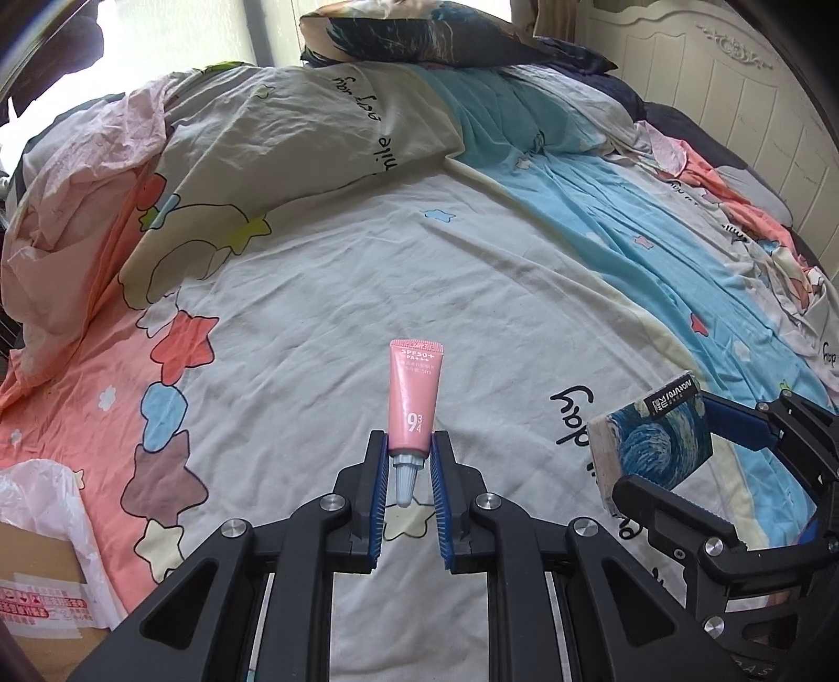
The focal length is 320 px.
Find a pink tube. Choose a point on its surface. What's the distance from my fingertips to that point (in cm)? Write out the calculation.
Where the fingertips would meet: pixel (406, 444), depth ≈ 13.1 cm
Pink tube: pixel (415, 361), depth ≈ 13.6 cm
Forward = object depth - fingertip depth = 13.6 - 13.1 = 0.5 cm
Right of the fingertips ≈ 0.4 cm
Down from the fingertips ≈ -3.4 cm
Straight-line distance = sqrt(forward^2 + right^2 + down^2) = sqrt(0.5^2 + 0.4^2 + (-3.4)^2) = 3.5 cm
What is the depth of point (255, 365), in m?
0.224
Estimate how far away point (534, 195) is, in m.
0.322
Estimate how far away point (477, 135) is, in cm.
35.3
